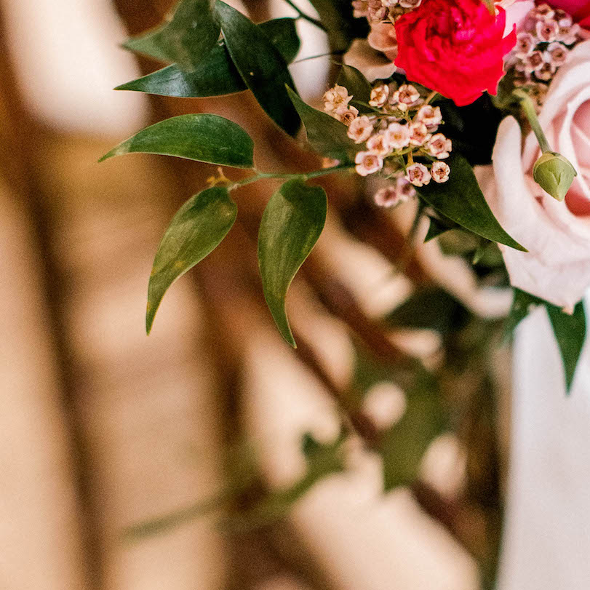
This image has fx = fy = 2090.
[INFO] more remote of the point at (478, 480) and the wax flower cluster at (395, 138): point at (478, 480)
[INFO] estimated depth of the point at (547, 458) (centimeters): 71.0
[INFO] measured distance the point at (257, 54) to the wax flower cluster at (395, 138) (centimeters): 6.0
[INFO] Euclidean distance the point at (547, 458) to the point at (478, 480) (centimeters): 5.2
